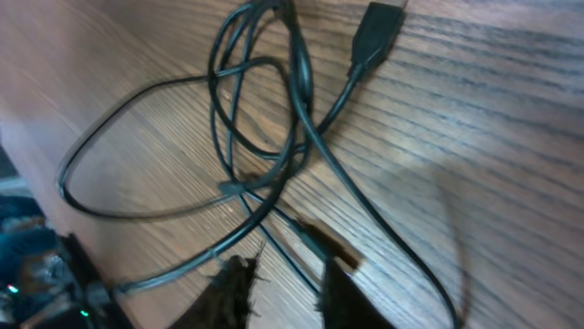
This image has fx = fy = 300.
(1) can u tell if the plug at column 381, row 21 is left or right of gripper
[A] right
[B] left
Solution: A
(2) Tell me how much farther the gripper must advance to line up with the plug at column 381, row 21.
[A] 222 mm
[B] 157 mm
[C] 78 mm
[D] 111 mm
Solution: C
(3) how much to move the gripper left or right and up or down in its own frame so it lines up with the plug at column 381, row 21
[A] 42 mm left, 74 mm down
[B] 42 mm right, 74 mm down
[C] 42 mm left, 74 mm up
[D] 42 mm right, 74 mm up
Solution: D
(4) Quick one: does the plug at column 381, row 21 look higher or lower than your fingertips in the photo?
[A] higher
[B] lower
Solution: A
